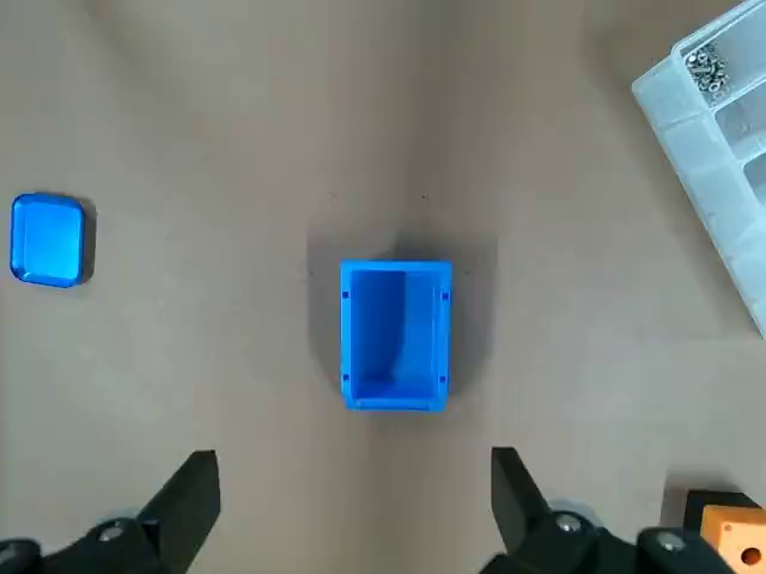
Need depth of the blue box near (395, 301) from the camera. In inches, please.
about 22in
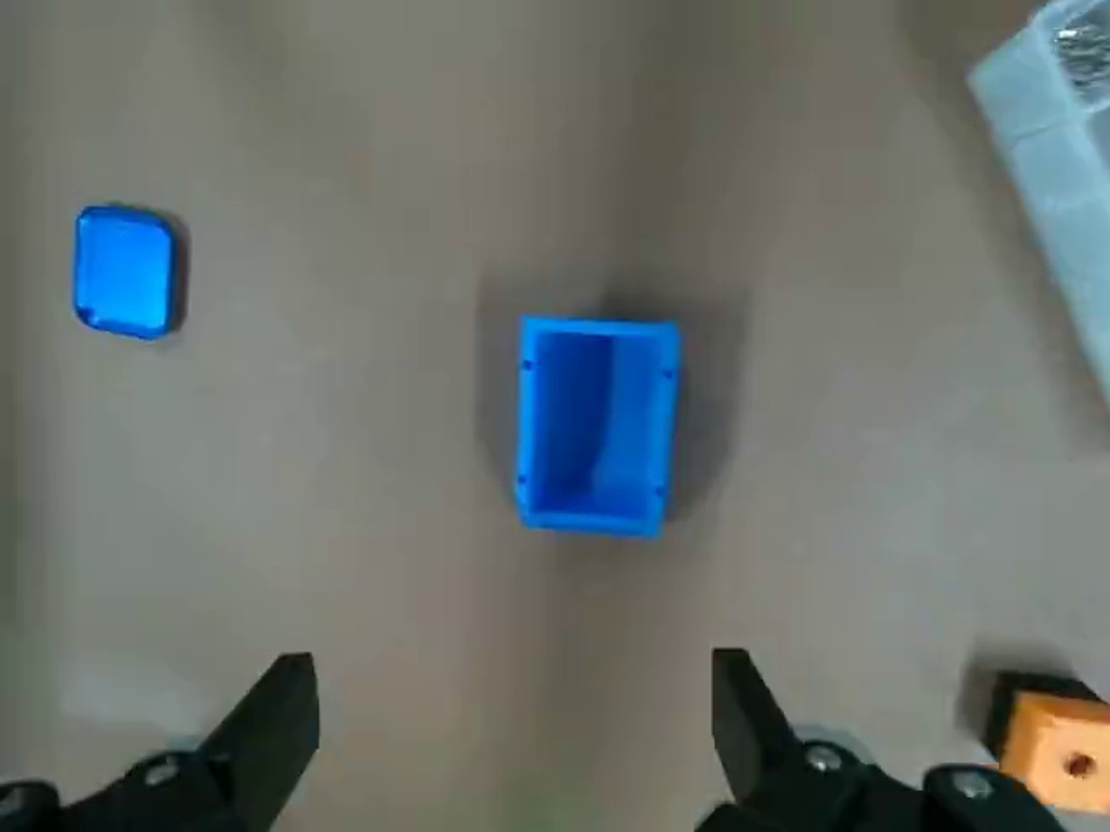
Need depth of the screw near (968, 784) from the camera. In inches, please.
about 3in
